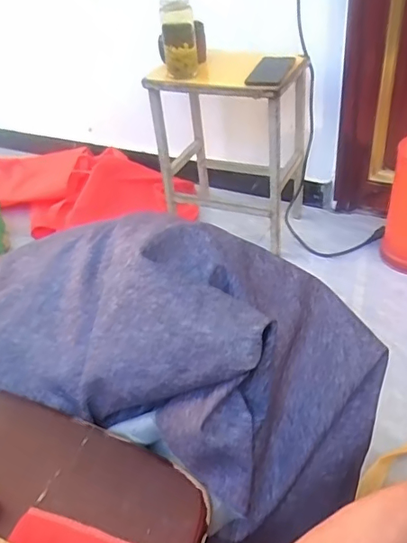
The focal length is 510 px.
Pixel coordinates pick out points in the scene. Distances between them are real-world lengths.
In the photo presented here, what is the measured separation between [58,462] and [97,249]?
20.9 cm

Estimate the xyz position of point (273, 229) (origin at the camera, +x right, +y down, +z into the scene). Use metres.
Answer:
(0.175, -0.105, 1.287)

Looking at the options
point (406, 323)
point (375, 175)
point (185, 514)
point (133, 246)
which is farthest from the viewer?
point (375, 175)

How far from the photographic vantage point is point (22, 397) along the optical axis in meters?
0.498

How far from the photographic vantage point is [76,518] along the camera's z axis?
387 millimetres

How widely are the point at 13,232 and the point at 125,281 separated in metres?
1.213

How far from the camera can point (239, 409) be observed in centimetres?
40.8

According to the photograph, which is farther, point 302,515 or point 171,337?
point 302,515

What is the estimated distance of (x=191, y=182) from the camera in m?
1.541

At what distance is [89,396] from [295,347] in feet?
0.646

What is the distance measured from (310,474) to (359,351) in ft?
0.409

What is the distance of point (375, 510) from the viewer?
25.0cm

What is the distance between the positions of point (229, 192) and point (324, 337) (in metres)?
1.147

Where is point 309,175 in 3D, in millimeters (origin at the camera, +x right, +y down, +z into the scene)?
(291, -263, 1412)

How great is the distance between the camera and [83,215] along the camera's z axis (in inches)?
55.46

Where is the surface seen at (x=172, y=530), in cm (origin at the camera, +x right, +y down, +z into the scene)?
(-2.3, 19.1, 37.6)

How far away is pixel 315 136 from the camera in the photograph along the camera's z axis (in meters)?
1.307

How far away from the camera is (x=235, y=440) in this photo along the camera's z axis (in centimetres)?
39.7

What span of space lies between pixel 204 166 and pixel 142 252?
108.6 centimetres

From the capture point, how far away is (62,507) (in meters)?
0.397

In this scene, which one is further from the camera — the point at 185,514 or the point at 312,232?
the point at 312,232

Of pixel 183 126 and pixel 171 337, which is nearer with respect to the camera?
pixel 171 337

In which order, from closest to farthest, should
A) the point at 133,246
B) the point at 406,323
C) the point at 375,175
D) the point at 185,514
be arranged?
the point at 185,514 → the point at 133,246 → the point at 406,323 → the point at 375,175
